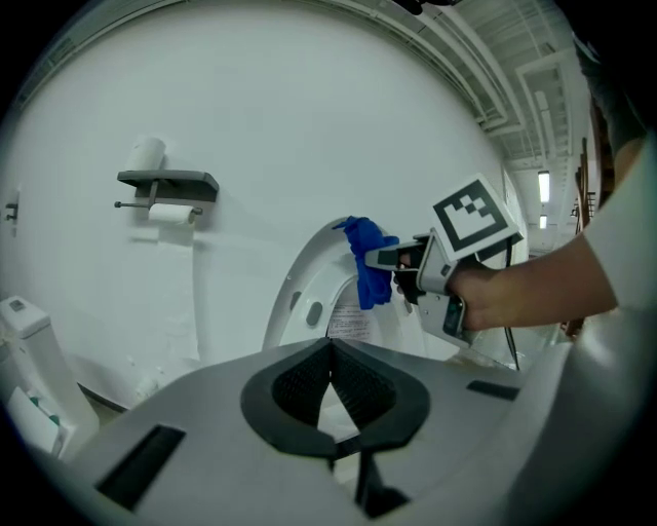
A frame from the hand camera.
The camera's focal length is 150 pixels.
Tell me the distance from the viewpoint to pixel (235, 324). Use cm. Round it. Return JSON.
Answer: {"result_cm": 40}
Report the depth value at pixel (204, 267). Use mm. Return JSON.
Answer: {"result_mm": 356}
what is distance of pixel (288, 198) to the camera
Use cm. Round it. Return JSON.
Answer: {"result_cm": 42}
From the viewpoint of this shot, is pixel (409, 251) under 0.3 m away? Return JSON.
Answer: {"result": true}
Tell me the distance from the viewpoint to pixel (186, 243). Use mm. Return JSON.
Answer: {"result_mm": 296}
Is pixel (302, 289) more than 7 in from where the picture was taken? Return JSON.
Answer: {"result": true}
